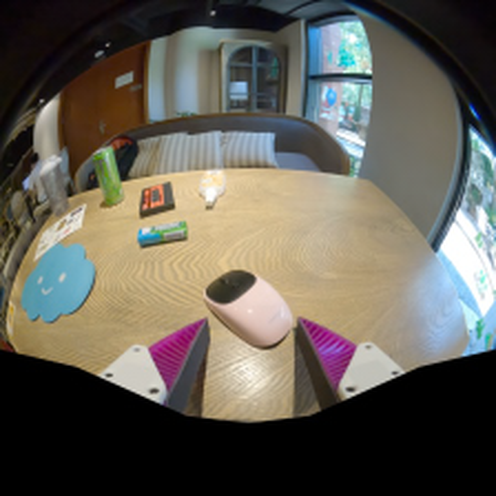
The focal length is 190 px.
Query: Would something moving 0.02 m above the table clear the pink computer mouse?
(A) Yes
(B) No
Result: B
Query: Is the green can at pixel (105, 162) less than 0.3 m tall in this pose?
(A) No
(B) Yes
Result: B
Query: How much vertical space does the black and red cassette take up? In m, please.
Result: 0.016 m
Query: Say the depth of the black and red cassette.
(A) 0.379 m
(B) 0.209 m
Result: A
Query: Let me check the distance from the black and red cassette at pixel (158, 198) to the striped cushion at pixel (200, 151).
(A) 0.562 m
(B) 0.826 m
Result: B
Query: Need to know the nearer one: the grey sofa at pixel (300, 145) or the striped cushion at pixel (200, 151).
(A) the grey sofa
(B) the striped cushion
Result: B
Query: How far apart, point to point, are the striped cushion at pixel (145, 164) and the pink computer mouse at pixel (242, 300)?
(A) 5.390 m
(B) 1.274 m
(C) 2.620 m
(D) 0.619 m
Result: B
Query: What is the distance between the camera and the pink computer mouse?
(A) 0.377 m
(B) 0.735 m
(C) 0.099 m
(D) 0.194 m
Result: D
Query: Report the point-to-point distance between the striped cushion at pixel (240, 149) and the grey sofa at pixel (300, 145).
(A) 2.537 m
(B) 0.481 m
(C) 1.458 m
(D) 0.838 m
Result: B
